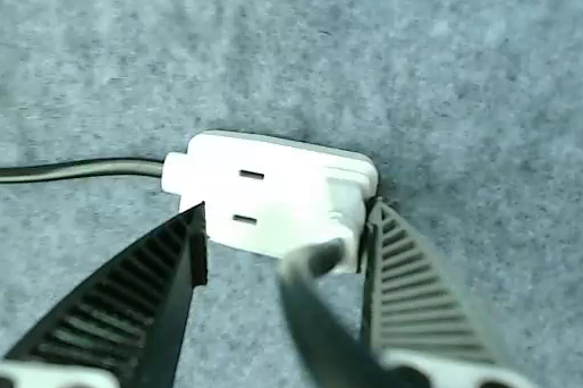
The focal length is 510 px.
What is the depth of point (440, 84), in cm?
13.6
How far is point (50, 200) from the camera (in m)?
0.165
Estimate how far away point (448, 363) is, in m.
0.077
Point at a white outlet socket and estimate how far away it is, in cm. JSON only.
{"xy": [271, 192], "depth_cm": 13.8}
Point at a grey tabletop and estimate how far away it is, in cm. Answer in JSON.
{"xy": [385, 10], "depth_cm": 13.2}
